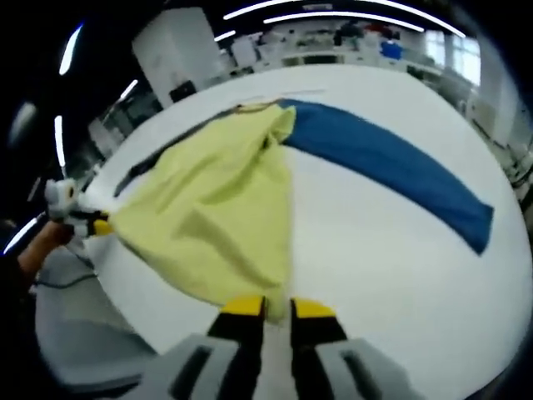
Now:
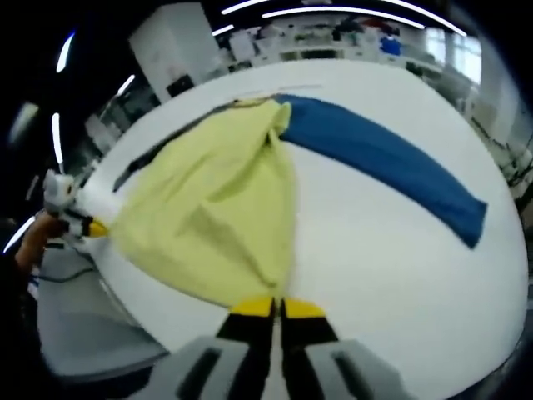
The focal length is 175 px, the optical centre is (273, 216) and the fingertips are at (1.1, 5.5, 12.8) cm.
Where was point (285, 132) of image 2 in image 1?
[289, 137]
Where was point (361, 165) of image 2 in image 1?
[365, 170]
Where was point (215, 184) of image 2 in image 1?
[210, 188]
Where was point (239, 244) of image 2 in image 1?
[235, 246]
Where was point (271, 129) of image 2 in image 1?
[270, 134]
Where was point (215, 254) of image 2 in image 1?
[212, 256]
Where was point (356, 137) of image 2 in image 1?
[361, 142]
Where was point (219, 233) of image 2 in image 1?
[215, 236]
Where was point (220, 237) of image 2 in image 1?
[216, 240]
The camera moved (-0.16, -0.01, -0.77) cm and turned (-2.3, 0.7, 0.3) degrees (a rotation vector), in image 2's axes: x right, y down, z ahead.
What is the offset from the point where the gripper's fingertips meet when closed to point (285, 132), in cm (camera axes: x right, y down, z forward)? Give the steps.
Match in image 1: (289, 137)
Lens distortion: small
Without the rotation = (289, 137) rotated by (2.3, -0.7, -0.3) degrees = (287, 128)
Disparity in y = 128 − 132 = -4 px, too small to triangulate
Depth ≈ 23.9 cm
Right of the camera ≈ 1.8 cm
Down from the camera ≈ -12.4 cm
From the fingertips = (right, down, depth) − fingertips = (1.8, -12.4, 23.9) − (1.1, 5.5, 12.8) = (0.7, -17.9, 11.1) cm
Between the fingers? no
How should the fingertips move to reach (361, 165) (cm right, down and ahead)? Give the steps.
Match in image 1: (365, 170)
Lens distortion: too large to triangulate
Depth ≈ 17.7 cm
Right of the camera ≈ 10.0 cm
Down from the camera ≈ -5.8 cm
From the fingertips = (right, down, depth) − fingertips = (10.0, -5.8, 17.7) − (1.1, 5.5, 12.8) = (8.9, -11.3, 4.9) cm
Between the fingers? no
